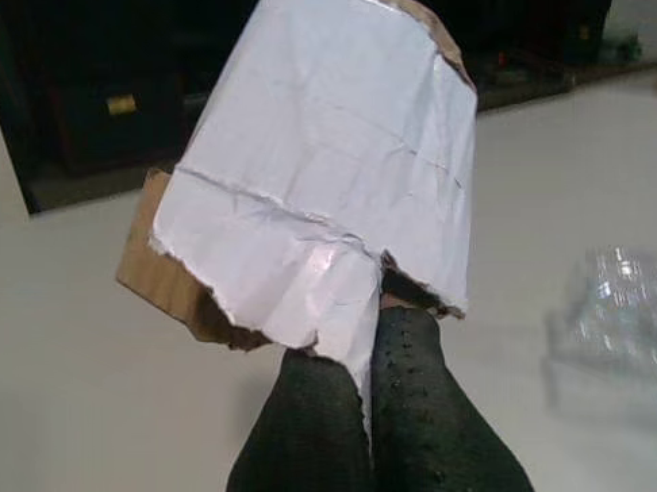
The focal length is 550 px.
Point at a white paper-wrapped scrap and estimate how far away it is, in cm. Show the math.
Position in the image: (326, 162)
Opposite edges: (207, 107), (468, 244)
Size in the image = sqrt((468 - 207)^2 + (244 - 107)^2) = 295 px
Physical size ≈ 6.1 cm
Depth = focal length * physical size / size in the image = 550 * 6.1 / 295 = 11.4 cm
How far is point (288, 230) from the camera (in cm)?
9.8
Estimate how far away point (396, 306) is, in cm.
10.2
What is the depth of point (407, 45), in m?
0.126
